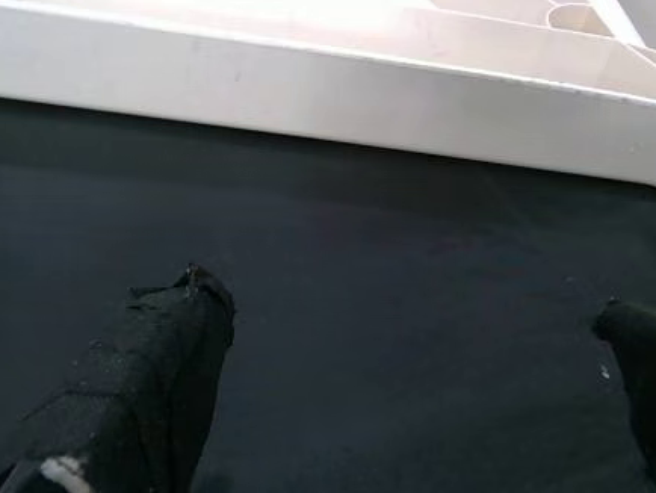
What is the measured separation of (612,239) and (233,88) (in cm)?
12.6

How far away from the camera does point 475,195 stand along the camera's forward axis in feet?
0.640

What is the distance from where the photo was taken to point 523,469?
0.436 ft

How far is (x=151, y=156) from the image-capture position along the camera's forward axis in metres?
0.194

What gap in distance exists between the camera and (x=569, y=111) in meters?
0.163

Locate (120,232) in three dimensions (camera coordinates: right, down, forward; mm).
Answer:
(-57, -4, 176)

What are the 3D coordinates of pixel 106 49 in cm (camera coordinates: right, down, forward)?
(-5.9, -5.3, 17.0)

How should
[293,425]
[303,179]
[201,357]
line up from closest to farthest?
[201,357]
[293,425]
[303,179]

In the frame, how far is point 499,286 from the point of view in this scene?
173mm

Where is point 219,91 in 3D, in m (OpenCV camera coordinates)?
(-0.029, -0.043, 0.171)

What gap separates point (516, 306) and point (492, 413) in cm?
3.7

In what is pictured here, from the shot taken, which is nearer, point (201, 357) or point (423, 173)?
point (201, 357)

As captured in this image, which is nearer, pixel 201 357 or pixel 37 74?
pixel 201 357

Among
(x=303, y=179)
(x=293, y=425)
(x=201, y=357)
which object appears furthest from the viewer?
(x=303, y=179)

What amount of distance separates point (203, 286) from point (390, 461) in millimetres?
62

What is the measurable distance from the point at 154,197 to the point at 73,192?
0.023 metres

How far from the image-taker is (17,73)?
18.4cm

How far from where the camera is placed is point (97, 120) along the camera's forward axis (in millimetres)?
199

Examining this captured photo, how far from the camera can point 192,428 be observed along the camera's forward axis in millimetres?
88

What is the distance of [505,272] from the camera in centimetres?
17.7

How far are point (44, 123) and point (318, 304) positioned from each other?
0.106m

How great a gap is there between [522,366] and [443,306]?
0.026 meters

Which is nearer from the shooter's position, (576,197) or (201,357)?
(201,357)
